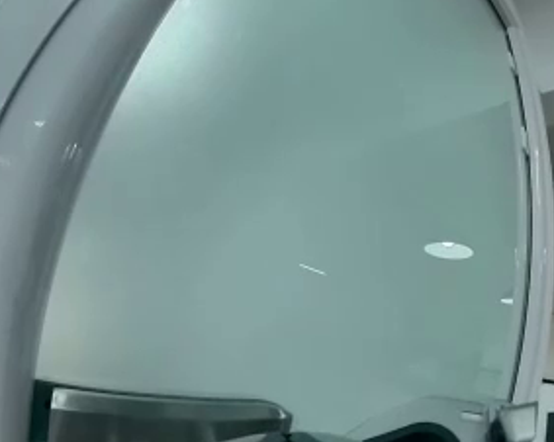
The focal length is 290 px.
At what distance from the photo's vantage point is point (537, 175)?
665mm

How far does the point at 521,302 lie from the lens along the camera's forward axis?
0.563 meters

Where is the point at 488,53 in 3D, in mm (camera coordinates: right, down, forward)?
(518, -440, 627)

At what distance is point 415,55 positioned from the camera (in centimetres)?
38.8

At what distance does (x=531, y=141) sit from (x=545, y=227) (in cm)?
25.4

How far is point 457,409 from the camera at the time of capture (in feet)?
0.492

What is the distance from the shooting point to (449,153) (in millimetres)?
399

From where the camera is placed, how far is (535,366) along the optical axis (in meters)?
0.528

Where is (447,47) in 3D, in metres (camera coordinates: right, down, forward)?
(0.296, -0.318, 0.466)

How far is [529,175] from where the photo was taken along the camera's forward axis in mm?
668

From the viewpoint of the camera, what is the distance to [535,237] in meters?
0.613

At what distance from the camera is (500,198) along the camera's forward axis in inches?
20.36

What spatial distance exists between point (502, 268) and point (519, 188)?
10.46 inches

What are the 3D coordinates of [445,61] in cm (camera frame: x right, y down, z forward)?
(27.8, -27.8, 44.8)
